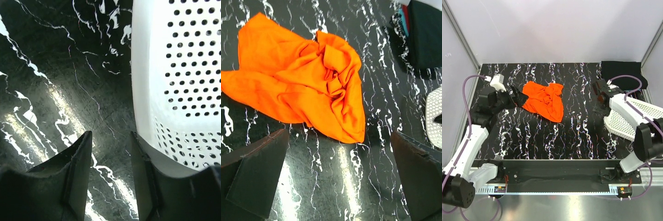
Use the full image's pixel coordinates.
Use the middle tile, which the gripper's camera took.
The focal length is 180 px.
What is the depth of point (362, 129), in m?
0.433
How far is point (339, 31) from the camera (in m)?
0.494
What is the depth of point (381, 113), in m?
0.500
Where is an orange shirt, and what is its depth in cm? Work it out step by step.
Location: (339, 138)
Opposite edges: (238, 55), (362, 96)
Size in the image = √((362 - 238)² + (96 - 55)²) = 131 px
Actual size ≈ 27.1 cm
Depth = focal length × actual size / size in the image = 180 × 27.1 / 131 = 37.2 cm
